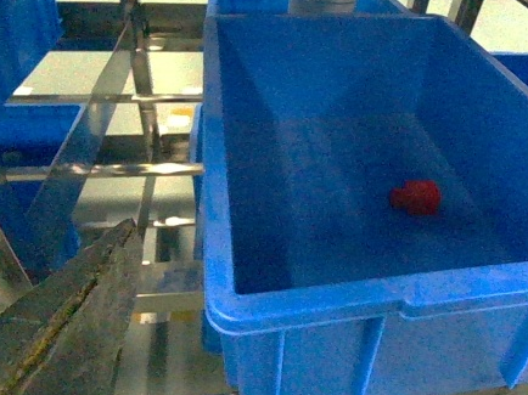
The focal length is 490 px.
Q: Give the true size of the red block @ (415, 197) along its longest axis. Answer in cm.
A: It comes to about 6.2 cm.
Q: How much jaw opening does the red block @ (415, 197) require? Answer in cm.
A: I'd say 4.2 cm.
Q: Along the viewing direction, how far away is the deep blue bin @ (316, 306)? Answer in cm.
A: It's 28.1 cm away.
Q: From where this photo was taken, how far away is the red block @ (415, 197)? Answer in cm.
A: About 59.2 cm.
